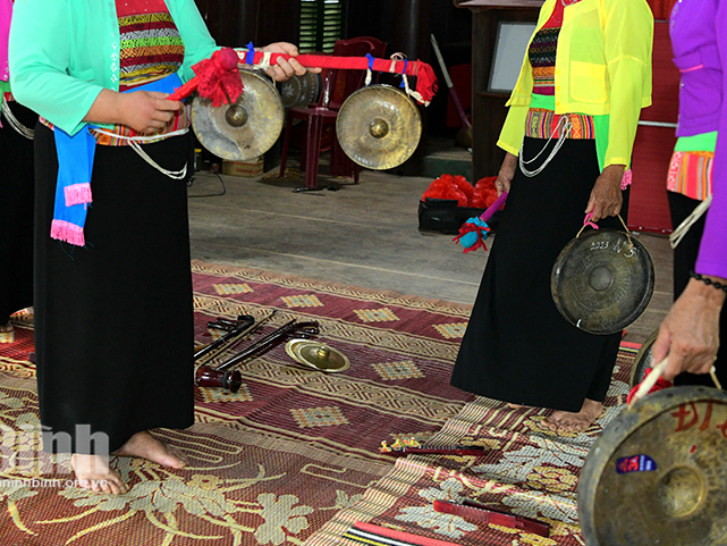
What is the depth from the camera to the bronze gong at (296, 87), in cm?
773.6
